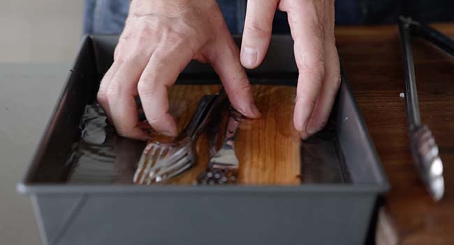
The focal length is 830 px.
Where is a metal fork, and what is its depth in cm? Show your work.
Position in the image: (174, 150)
Opposite edges: (142, 183), (218, 95)
Size in the image = √((218 − 142)² + (183 − 95)²) = 116 px
Real size ≈ 9.2 cm
Depth = focal length × real size / size in the image = 830 × 9.2 / 116 = 65.8 cm
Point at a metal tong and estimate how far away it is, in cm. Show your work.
Position in the image: (414, 118)
Opposite edges: (415, 22), (435, 199)
Size in the image = √((435 − 415)² + (199 − 22)²) = 178 px
Real size ≈ 13.2 cm
Depth = focal length × real size / size in the image = 830 × 13.2 / 178 = 61.6 cm
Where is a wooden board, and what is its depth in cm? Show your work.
Position in the image: (253, 136)
Opposite edges: (171, 108), (299, 153)
Size in the image = √((299 − 171)² + (153 − 108)²) = 136 px
Real size ≈ 11.2 cm
Depth = focal length × real size / size in the image = 830 × 11.2 / 136 = 68.4 cm
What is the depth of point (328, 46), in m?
0.702
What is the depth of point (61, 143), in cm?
64.2
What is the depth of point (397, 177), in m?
0.604
